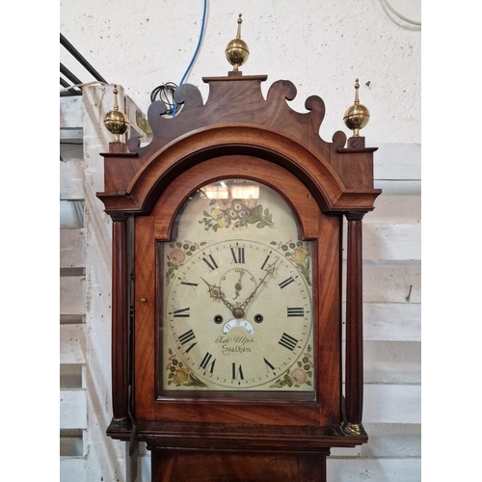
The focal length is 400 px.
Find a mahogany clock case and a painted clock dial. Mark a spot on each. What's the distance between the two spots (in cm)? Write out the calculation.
Mahogany clock case: at (141, 269), depth ≈ 79.3 cm
Painted clock dial: at (236, 293), depth ≈ 80.6 cm
Gap in the image plane ≈ 19.5 cm
Depth gap = 80.6 - 79.3 = 1.3 cm
Distance = sqrt(gap in the image plane^2 + depth gap^2) = sqrt(19.5^2 + 1.3^2) = 19.5 cm
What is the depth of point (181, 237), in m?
0.81
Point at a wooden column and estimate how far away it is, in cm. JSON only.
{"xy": [355, 329], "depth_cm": 75.3}
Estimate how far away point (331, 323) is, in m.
0.78
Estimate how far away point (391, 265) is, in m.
1.12
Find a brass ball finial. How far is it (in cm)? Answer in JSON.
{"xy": [357, 114], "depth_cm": 73.3}
